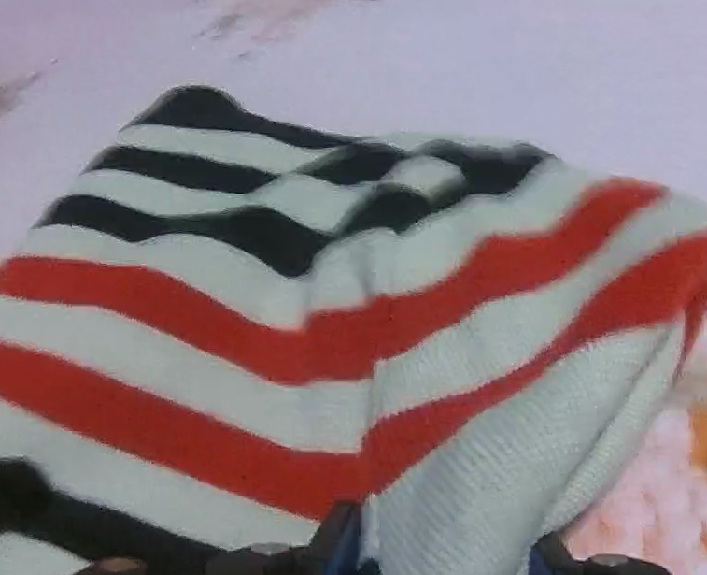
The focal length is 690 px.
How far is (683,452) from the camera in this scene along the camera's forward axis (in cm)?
16.2

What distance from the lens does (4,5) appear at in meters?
0.602

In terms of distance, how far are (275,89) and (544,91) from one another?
5.35 inches

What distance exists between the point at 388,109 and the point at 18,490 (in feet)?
0.731

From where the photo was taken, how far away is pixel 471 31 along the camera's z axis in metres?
0.351

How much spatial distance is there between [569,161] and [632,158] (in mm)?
25

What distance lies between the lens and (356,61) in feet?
1.152

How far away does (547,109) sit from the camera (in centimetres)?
28.2

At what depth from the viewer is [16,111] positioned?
43.6 centimetres

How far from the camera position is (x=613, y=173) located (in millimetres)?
242

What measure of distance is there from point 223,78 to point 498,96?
0.528ft

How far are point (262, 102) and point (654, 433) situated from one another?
0.822 feet

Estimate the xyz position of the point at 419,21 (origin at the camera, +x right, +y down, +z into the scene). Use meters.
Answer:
(0.034, -0.152, 0.375)

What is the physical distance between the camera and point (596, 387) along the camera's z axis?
136mm

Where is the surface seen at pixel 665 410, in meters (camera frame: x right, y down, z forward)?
(0.084, 0.032, 0.172)

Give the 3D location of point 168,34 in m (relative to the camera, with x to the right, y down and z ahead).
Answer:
(-0.131, -0.176, 0.451)

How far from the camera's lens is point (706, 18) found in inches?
12.81
